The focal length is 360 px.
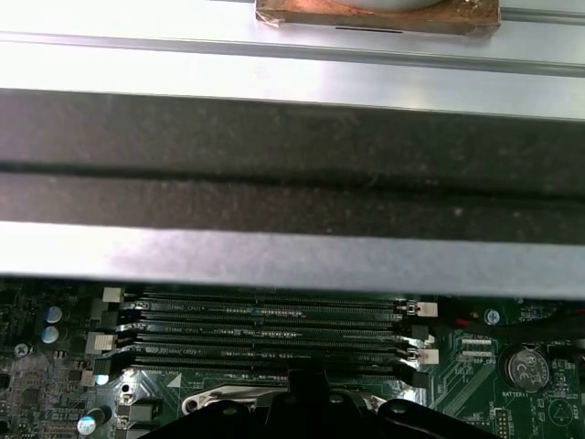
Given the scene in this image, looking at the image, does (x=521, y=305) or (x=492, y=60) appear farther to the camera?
(x=492, y=60)

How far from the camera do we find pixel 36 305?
175 millimetres

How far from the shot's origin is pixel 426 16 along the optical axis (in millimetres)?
229

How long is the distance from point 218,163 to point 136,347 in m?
0.164

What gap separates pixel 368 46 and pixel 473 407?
217mm

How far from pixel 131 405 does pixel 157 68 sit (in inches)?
7.55

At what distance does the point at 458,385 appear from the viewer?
0.175 meters

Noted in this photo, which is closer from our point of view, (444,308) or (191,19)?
(444,308)

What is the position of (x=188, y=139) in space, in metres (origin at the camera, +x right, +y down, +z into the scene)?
(-0.010, -0.008, 0.035)

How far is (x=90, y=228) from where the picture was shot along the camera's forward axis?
0.113 feet

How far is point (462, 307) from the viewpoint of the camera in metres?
0.166

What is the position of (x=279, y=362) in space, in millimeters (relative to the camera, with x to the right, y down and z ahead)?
(-7, 66, 173)

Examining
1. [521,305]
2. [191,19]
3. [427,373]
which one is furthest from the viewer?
[191,19]

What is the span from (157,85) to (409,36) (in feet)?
0.545

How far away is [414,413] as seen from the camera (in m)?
0.092

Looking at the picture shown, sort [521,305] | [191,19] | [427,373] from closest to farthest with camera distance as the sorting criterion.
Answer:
1. [427,373]
2. [521,305]
3. [191,19]

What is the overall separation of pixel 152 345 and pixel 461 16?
0.266 metres

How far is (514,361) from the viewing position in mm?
173

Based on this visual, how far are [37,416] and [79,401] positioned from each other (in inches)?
0.77

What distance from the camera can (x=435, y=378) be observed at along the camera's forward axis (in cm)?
17.5

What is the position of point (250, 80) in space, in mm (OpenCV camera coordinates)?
(-26, -90, 227)

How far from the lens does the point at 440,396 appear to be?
174 millimetres

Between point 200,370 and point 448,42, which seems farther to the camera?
point 448,42
